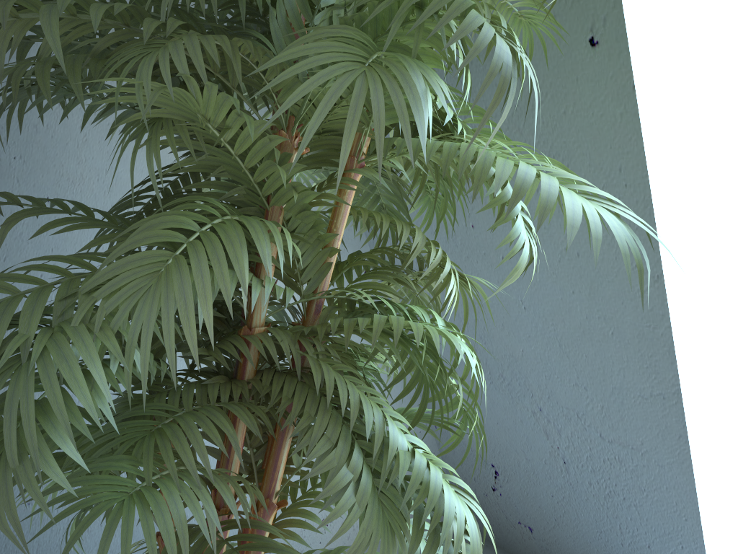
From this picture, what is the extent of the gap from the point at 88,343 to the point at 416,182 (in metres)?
0.73

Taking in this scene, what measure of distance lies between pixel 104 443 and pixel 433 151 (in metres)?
0.49

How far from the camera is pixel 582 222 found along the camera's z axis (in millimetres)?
1601

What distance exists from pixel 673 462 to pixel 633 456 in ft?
0.42

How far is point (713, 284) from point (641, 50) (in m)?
0.68

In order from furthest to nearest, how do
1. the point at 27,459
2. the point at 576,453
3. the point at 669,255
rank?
the point at 576,453
the point at 669,255
the point at 27,459

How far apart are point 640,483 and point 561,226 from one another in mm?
848

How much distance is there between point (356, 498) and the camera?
70cm

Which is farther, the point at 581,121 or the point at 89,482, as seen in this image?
the point at 581,121

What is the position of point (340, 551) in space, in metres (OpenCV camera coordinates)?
(-0.04, 0.43, 1.01)

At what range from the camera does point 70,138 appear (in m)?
1.70

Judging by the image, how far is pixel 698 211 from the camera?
158 centimetres

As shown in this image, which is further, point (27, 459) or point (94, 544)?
point (94, 544)

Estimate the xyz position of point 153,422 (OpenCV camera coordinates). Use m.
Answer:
(-0.24, 0.16, 0.72)

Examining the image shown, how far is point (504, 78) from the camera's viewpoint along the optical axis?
19.4 inches

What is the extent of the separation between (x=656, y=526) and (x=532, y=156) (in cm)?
145

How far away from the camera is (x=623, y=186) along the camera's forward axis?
1.47 m

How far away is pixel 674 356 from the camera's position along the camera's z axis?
5.23ft

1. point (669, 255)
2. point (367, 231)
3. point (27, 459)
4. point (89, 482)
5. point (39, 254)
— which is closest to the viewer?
point (27, 459)

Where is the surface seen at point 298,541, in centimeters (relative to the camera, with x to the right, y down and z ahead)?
(-10, 39, 94)

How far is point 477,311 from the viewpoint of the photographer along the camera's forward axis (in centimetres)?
208

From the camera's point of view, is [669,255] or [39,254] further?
[39,254]

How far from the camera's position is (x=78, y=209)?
2.79 ft
